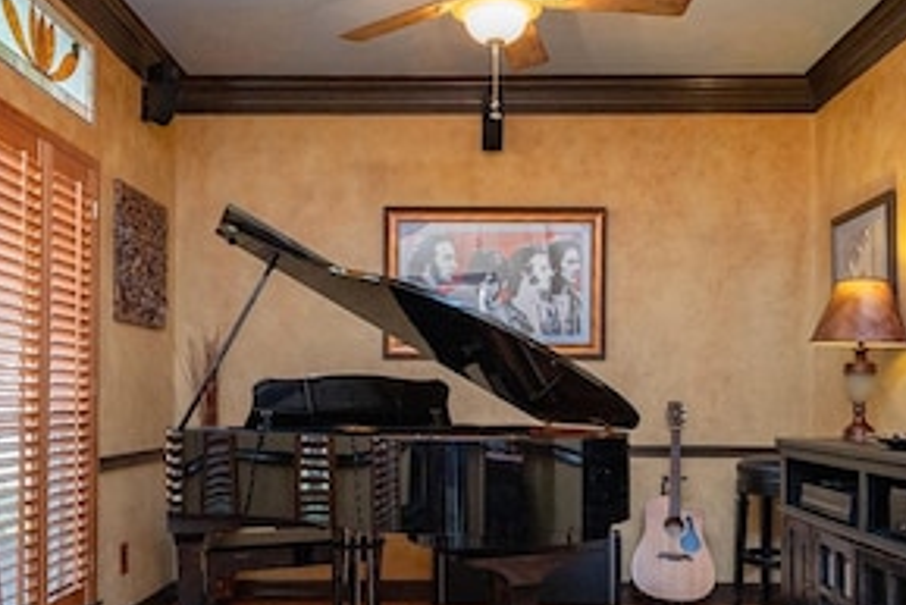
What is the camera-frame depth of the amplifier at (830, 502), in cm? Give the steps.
Opposite edges: (799, 492), (854, 509)
Real span parallel to the image plane ≈ 20.7 cm
Span in the image = √((854 - 799)² + (509 - 492)²) = 58 px
Focal length ≈ 850 px
Distance from the camera = focal length · real span / span in the image = 850 · 20.7 / 58 = 303.4 cm
